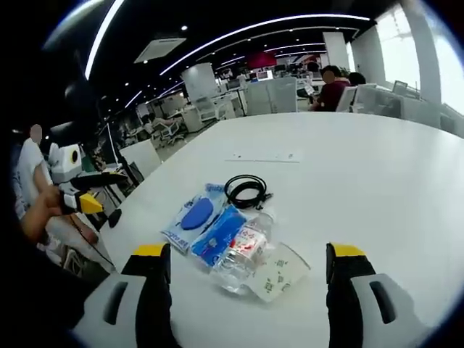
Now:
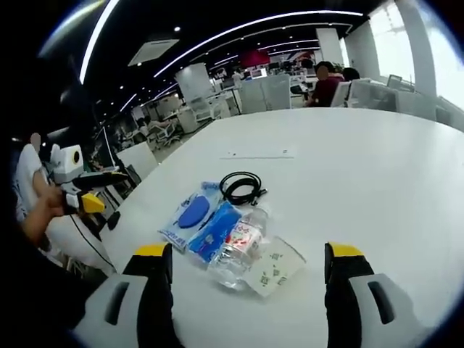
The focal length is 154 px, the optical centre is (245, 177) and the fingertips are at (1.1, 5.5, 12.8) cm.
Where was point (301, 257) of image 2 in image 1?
[306, 264]
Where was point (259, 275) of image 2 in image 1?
[264, 281]
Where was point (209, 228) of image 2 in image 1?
[213, 232]
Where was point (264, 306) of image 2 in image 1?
[267, 311]
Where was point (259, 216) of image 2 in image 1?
[265, 222]
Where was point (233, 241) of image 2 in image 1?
[237, 245]
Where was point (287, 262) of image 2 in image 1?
[292, 268]
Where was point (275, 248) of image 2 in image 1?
[280, 254]
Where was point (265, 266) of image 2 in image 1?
[270, 272]
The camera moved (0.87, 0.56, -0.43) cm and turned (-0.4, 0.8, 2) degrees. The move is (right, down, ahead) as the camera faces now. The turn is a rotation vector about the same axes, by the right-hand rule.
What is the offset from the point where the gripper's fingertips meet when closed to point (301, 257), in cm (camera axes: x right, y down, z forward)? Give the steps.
In image 1: (306, 264)
Lens distortion: too large to triangulate
Estimated depth ≈ 19.0 cm
Right of the camera ≈ 8.1 cm
Down from the camera ≈ 11.6 cm
From the fingertips = (right, down, depth) − fingertips = (8.1, 11.6, 19.0) − (1.1, 5.5, 12.8) = (7.0, 6.1, 6.2) cm
Between the fingers? no
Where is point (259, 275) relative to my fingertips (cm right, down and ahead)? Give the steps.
In image 1: (264, 281)
Lens distortion: too large to triangulate
Estimated depth ≈ 18.9 cm
Right of the camera ≈ 2.1 cm
Down from the camera ≈ 14.1 cm
From the fingertips = (right, down, depth) − fingertips = (2.1, 14.1, 18.9) − (1.1, 5.5, 12.8) = (1.0, 8.6, 6.1) cm
Between the fingers? no
